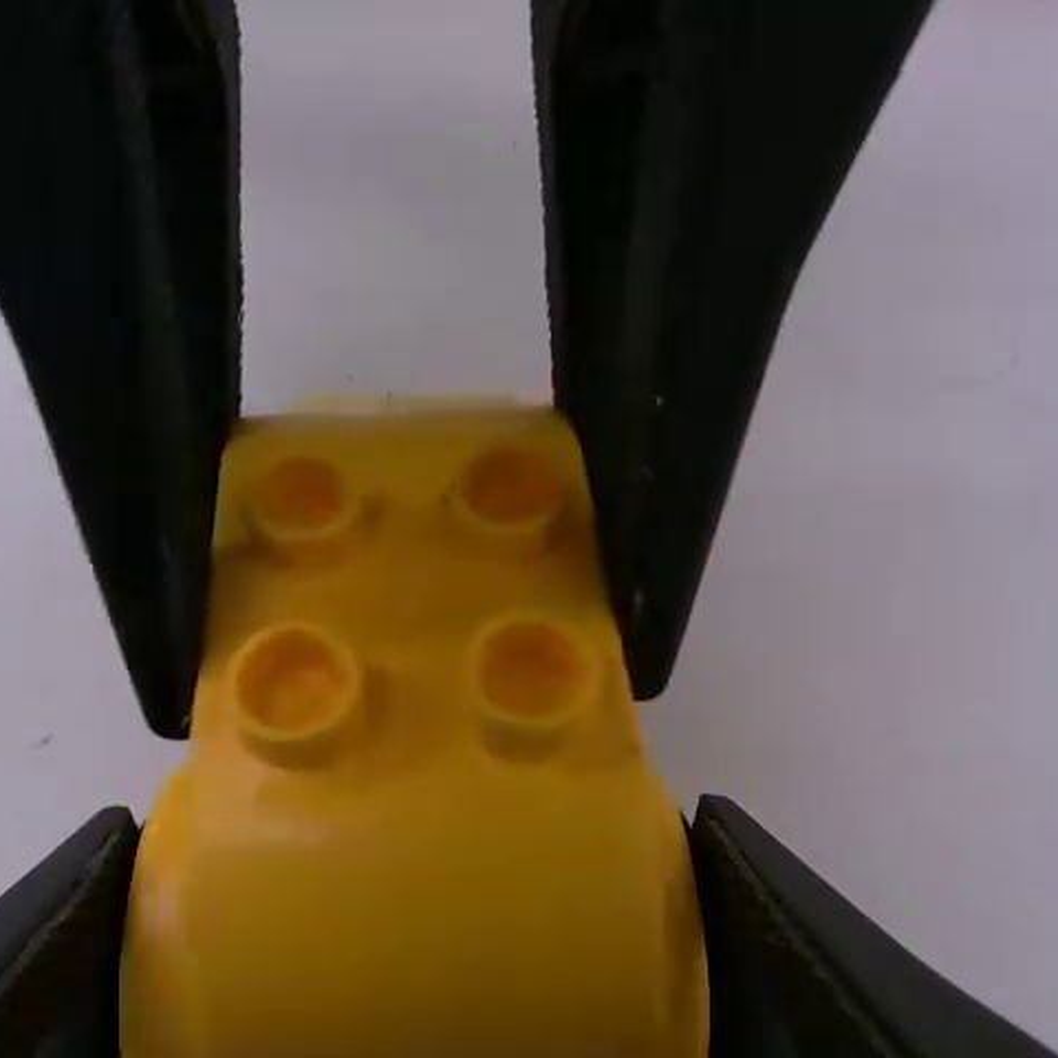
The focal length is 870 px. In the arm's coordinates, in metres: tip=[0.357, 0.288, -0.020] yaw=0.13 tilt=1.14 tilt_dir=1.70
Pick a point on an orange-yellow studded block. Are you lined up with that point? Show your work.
Orange-yellow studded block: at (413, 849)
Going straight down, the gripper lands at: (419, 856)
Gap right in the image ≈ 0.000 m
Gap up in the image ≈ -0.010 m
Image right, in the arm's axes = (cos(yaw), sin(yaw)) = (cos(0.13), sin(0.13)) = (0.992, 0.130)
Image up, in the arm's axes = (-sin(yaw), cos(yaw)) = (-0.130, 0.992)
Move = gap right × image right + gap up × image up = 0.000 × (0.992, 0.130) + (-0.010) × (-0.130, 0.992) = (0.001, -0.010) m
Target = tip + move = (0.357, 0.288) + (0.001, -0.010) = (0.358, 0.278) m
Distance to move = √(0.001² + (-0.010)²) = 0.010 m
Lined up (within 0.02 m)? 0.010 < 0.02, so yes
